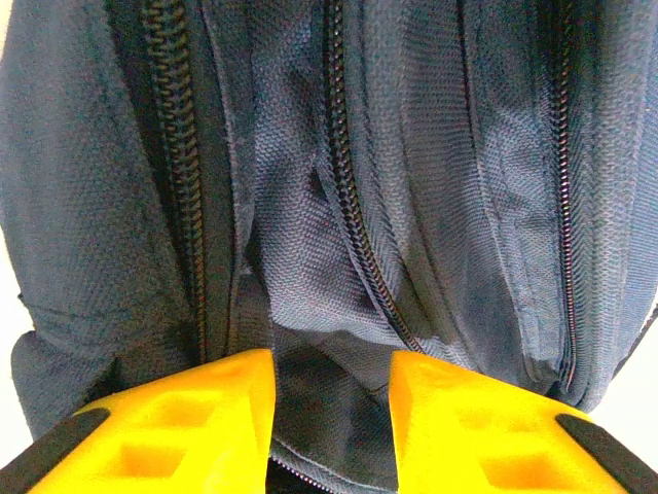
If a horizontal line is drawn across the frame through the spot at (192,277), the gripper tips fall below it.
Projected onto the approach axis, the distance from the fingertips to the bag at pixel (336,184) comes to 1.5 cm.
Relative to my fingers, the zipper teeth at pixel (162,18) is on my left.
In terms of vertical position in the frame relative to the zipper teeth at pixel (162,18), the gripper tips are further down.
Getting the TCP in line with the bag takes 0.1 cm right and 4.1 cm up.
